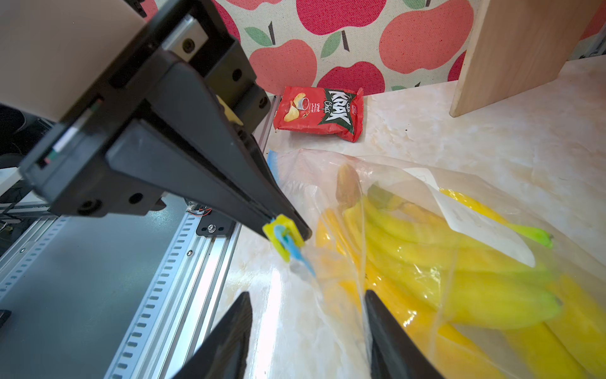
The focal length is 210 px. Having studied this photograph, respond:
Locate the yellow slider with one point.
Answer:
[282, 236]

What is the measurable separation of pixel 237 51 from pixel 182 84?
40 millimetres

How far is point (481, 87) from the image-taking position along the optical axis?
1.232 feet

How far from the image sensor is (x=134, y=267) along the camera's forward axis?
0.375m

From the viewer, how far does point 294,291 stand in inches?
11.36

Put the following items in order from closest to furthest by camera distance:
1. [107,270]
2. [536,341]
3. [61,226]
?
[536,341]
[107,270]
[61,226]

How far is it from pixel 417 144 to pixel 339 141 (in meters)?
0.147

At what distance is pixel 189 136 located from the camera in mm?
78

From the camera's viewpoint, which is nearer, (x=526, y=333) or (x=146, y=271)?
(x=526, y=333)

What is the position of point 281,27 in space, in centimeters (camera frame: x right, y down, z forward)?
(-5.3, -33.9, 49.6)

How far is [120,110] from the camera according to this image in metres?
0.074

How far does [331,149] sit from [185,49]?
364 millimetres

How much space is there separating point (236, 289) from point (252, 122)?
0.858 ft

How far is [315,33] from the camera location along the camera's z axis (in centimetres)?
49.9

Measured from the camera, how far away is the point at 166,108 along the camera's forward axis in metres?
0.076

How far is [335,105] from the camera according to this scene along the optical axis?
0.467 metres

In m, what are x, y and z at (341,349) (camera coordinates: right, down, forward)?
(0.042, 0.175, 0.240)

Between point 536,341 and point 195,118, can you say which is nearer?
point 195,118
